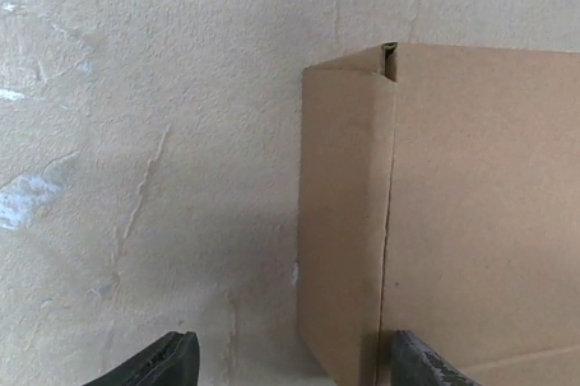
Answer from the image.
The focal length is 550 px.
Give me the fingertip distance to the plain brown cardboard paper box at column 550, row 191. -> 8.5 cm
